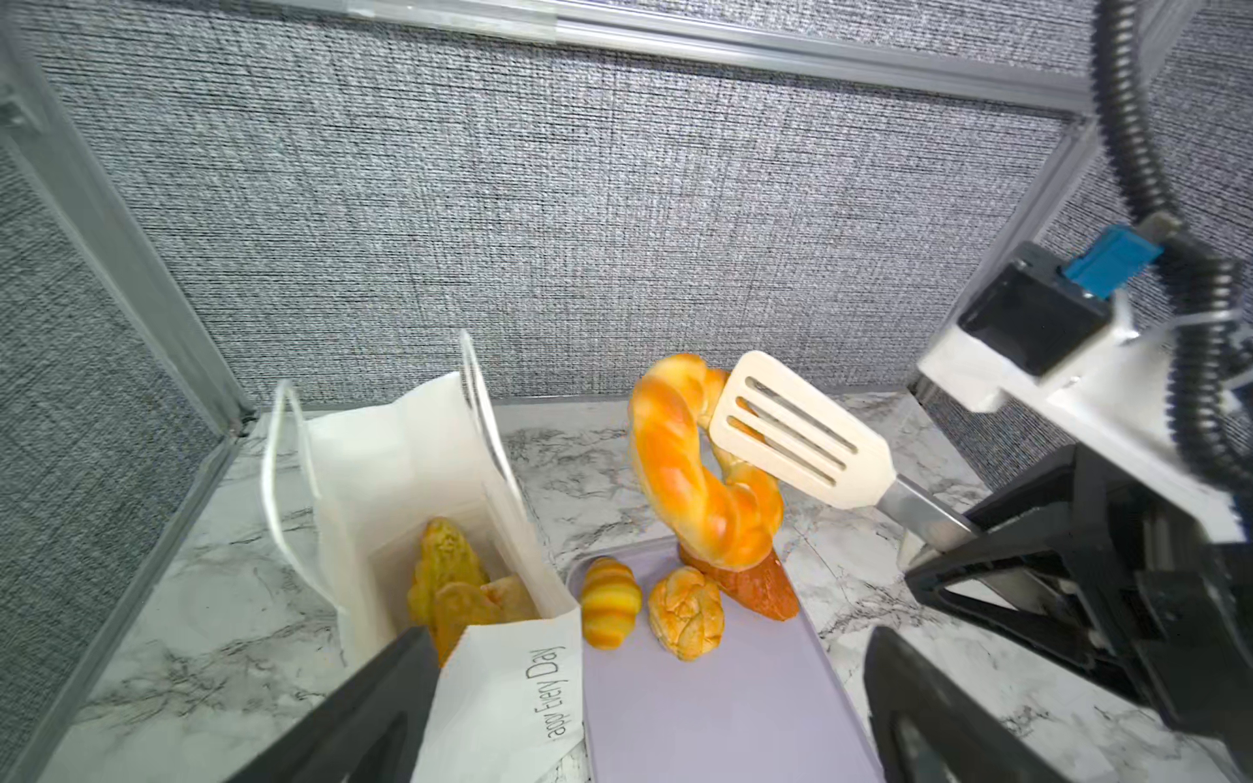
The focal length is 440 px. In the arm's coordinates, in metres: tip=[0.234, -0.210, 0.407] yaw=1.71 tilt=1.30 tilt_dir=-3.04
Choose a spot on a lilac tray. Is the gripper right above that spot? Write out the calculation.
Lilac tray: pixel (712, 719)
Going straight down, the gripper lands: below the image
Gap right in the image ≈ 0.124 m
Gap up in the image ≈ 0.086 m
Image right, in the arm's axes = (cos(yaw), sin(yaw)) = (cos(1.71), sin(1.71)) = (-0.139, 0.990)
Image up, in the arm's axes = (-sin(yaw), cos(yaw)) = (-0.990, -0.139)
Move = gap right × image right + gap up × image up = 0.124 × (-0.139, 0.990) + 0.086 × (-0.990, -0.139) = (-0.102, 0.111) m
Target = tip + move = (0.234, -0.210) + (-0.102, 0.111) = (0.132, -0.099) m
Distance to move = √((-0.102)² + 0.111²) = 0.151 m
Lined up (within 0.02 m)? 0.151 ≥ 0.02, so no
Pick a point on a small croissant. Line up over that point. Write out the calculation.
Small croissant: pixel (611, 605)
Going straight down, the gripper lands: below the image
Gap right in the image ≈ 0.018 m
Gap up in the image ≈ 0.170 m
Image right, in the arm's axes = (cos(yaw), sin(yaw)) = (cos(1.71), sin(1.71)) = (-0.139, 0.990)
Image up, in the arm's axes = (-sin(yaw), cos(yaw)) = (-0.990, -0.139)
Move = gap right × image right + gap up × image up = 0.018 × (-0.139, 0.990) + 0.170 × (-0.990, -0.139) = (-0.171, -0.006) m
Target = tip + move = (0.234, -0.210) + (-0.171, -0.006) = (0.063, -0.216) m
Distance to move = √((-0.171)² + (-0.006)²) = 0.171 m
Lined up before the move (within 0.02 m)? 0.171 ≥ 0.02, so no
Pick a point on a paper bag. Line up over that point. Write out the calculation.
Paper bag: pixel (399, 461)
Going straight down, the gripper lands: below the image
Gap right in the image ≈ -0.174 m
Gap up in the image ≈ 0.203 m
Image right, in the arm's axes = (cos(yaw), sin(yaw)) = (cos(1.71), sin(1.71)) = (-0.139, 0.990)
Image up, in the arm's axes = (-sin(yaw), cos(yaw)) = (-0.990, -0.139)
Move = gap right × image right + gap up × image up = -0.174 × (-0.139, 0.990) + 0.203 × (-0.990, -0.139) = (-0.177, -0.200) m
Target = tip + move = (0.234, -0.210) + (-0.177, -0.200) = (0.057, -0.410) m
Distance to move = √((-0.177)² + (-0.200)²) = 0.267 m
Lined up before the move (within 0.02 m)? 0.267 ≥ 0.02, so no
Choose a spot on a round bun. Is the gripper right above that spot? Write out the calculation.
Round bun: pixel (683, 611)
Going straight down, the gripper lands: below the image
Gap right in the image ≈ 0.094 m
Gap up in the image ≈ 0.167 m
Image right, in the arm's axes = (cos(yaw), sin(yaw)) = (cos(1.71), sin(1.71)) = (-0.139, 0.990)
Image up, in the arm's axes = (-sin(yaw), cos(yaw)) = (-0.990, -0.139)
Move = gap right × image right + gap up × image up = 0.094 × (-0.139, 0.990) + 0.167 × (-0.990, -0.139) = (-0.178, 0.070) m
Target = tip + move = (0.234, -0.210) + (-0.178, 0.070) = (0.056, -0.140) m
Distance to move = √((-0.178)² + 0.070²) = 0.191 m
Lined up (within 0.02 m)? 0.191 ≥ 0.02, so no
